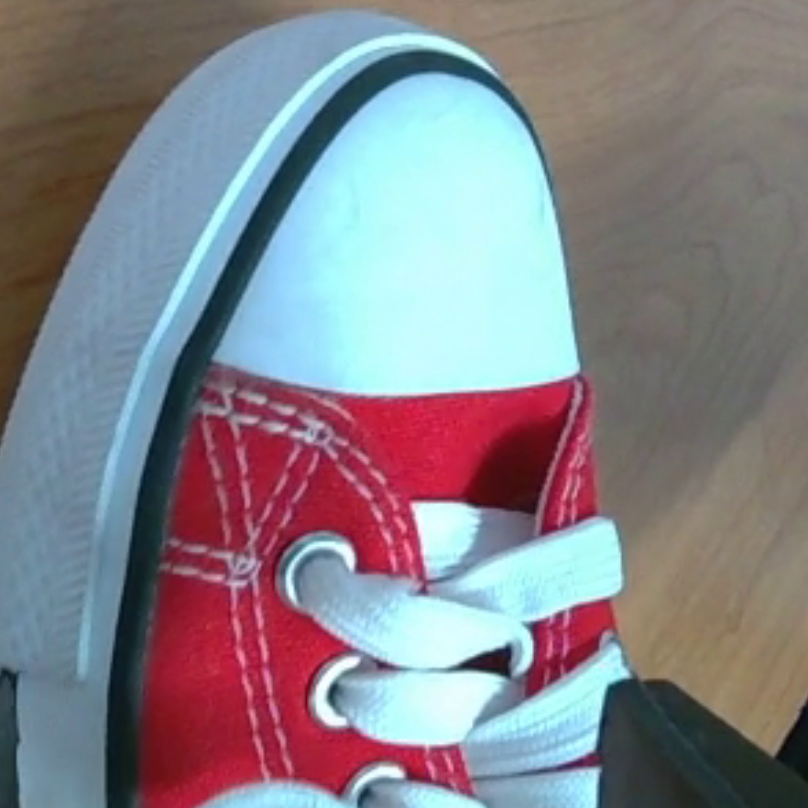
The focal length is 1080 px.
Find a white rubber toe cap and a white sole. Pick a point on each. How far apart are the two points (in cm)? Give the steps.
White rubber toe cap: at (408, 278), depth ≈ 12.7 cm
White sole: at (182, 196), depth ≈ 12.1 cm
Gap in the image plane ≈ 2.7 cm
Depth gap = 12.7 - 12.1 = 0.6 cm
Total distance = √(gap in the image plane² + depth gap²) = √(2.7² + 0.6²) = 2.8 cm
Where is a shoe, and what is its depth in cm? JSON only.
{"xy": [298, 567], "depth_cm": 12.1}
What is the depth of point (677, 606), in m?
0.267
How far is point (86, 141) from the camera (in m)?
0.147
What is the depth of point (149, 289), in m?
0.117
